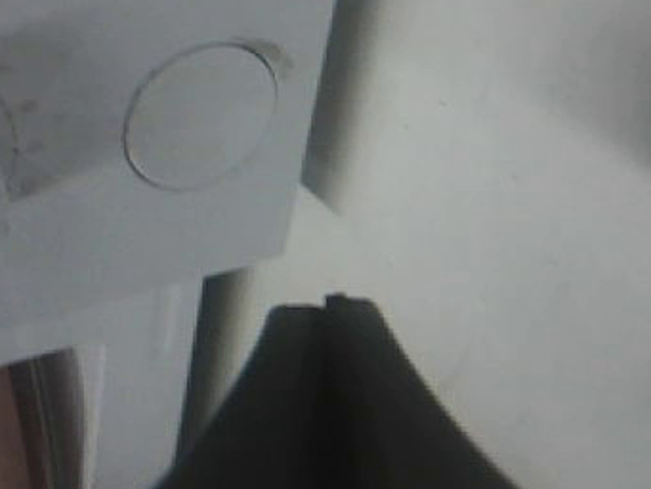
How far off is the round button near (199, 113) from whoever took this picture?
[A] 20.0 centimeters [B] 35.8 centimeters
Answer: [A]
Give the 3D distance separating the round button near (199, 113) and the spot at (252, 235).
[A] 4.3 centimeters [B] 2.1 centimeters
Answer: [A]
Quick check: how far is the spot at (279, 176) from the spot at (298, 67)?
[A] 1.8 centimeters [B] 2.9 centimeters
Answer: [B]
